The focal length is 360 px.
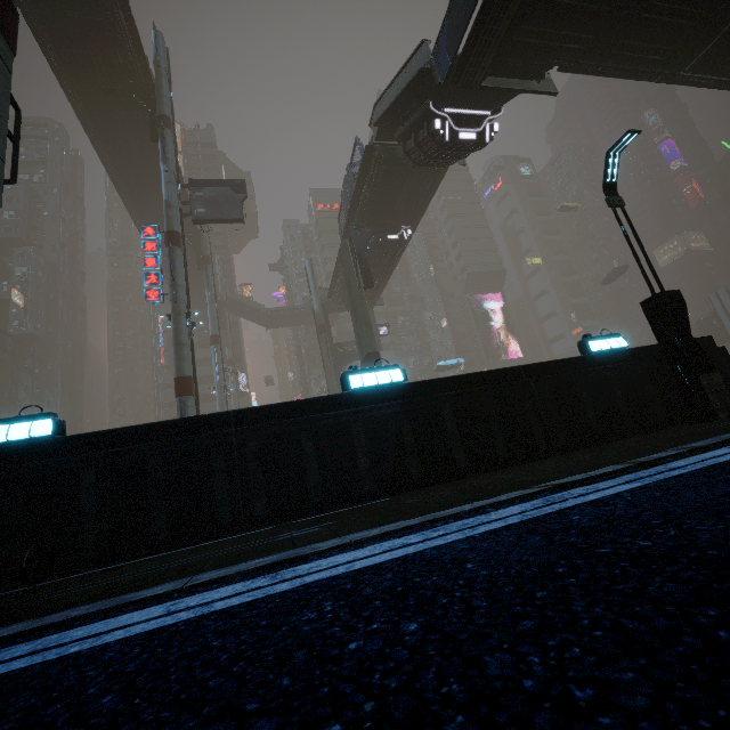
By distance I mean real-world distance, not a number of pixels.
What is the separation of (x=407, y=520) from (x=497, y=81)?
693 inches

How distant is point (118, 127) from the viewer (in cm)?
2788

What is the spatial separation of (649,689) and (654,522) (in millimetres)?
1343

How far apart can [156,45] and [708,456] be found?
119ft

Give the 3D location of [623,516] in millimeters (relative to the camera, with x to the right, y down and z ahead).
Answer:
(1421, 831, 2008)

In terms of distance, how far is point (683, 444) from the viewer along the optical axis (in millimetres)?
4730

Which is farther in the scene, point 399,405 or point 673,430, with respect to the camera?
point 673,430

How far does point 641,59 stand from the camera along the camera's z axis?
1502 cm

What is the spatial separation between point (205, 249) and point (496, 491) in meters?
41.1

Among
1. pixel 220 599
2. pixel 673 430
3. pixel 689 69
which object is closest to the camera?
pixel 220 599

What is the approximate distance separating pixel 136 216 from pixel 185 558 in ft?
137

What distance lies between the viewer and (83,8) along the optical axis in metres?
21.2

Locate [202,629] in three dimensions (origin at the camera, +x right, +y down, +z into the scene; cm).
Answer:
(-74, 121, 167)

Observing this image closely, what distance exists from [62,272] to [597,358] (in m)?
80.1

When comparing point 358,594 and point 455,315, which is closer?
point 358,594

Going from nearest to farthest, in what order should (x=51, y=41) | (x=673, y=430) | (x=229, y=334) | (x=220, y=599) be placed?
(x=220, y=599), (x=673, y=430), (x=51, y=41), (x=229, y=334)

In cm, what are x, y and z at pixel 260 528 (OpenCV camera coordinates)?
(-164, 257, 573)

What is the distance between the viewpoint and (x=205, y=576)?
2.78m

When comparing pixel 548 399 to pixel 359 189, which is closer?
pixel 548 399

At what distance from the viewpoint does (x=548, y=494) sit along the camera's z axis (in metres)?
3.38

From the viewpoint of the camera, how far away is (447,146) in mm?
16672

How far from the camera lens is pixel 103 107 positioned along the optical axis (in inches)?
1038

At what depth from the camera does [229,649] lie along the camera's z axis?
137 centimetres
